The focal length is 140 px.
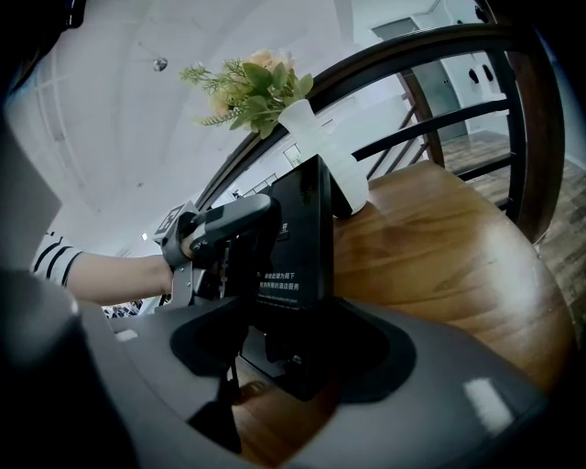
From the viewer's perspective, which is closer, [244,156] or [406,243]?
[406,243]

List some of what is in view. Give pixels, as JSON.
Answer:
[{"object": "table", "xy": [439, 257]}]

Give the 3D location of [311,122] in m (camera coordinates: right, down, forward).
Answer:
(0.033, -0.179, 0.193)

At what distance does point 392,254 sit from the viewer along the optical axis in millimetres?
141

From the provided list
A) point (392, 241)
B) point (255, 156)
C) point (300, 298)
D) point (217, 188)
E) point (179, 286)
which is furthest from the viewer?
point (217, 188)

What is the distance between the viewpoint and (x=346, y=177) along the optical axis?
222 mm

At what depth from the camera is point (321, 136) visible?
0.661ft

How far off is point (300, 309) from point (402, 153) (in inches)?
84.78

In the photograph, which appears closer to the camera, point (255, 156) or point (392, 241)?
point (392, 241)

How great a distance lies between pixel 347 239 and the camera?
0.212m

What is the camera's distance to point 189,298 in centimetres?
11.5

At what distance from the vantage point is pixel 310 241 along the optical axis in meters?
0.106

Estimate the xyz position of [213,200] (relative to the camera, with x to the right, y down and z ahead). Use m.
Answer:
(-0.447, -0.178, 0.726)

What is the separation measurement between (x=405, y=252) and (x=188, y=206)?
0.283m

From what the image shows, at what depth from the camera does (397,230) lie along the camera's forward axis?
16.1 cm

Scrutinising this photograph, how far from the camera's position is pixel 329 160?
211 millimetres

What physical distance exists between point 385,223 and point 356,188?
0.083 meters

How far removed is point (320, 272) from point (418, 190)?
239 mm
